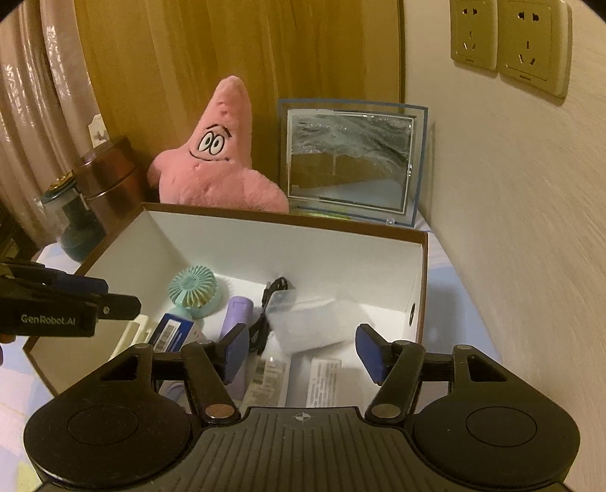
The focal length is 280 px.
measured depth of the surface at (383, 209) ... 39cm
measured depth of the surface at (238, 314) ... 29cm
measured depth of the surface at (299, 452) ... 5cm
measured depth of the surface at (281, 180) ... 43cm
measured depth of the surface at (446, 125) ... 30cm
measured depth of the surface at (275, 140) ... 42cm
